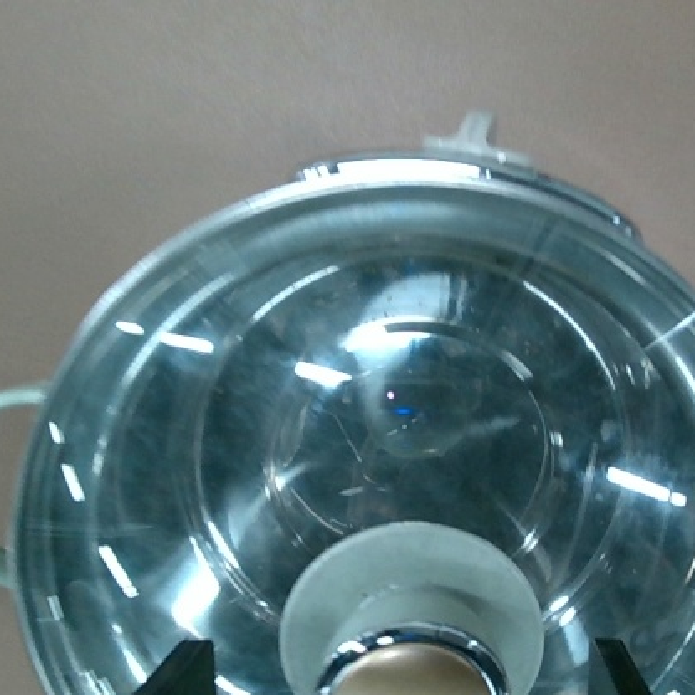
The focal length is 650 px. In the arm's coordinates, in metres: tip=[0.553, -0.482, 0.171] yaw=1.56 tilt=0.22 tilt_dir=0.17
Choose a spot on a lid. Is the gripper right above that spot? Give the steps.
Lid: at (441, 339)
Going straight down, the gripper lands at: (403, 654)
Gap right in the picture ≈ 0.014 m
Gap up in the picture ≈ 0.064 m
Picture right, in the arm's axes = (cos(yaw), sin(yaw)) = (cos(1.56), sin(1.56)) = (0.011, 1.000)
Picture up, in the arm's axes = (-sin(yaw), cos(yaw)) = (-1.000, 0.011)
Move = gap right * picture right + gap up * picture up = 0.014 * (0.011, 1.000) + 0.064 * (-1.000, 0.011) = (-0.064, 0.015) m
Target = tip + move = (0.553, -0.482) + (-0.064, 0.015) = (0.489, -0.467) m
Length of the move = sqrt((-0.064)^2 + 0.015^2) = 0.066 m
Lined up (within 0.02 m)? 0.066 >= 0.02, so no
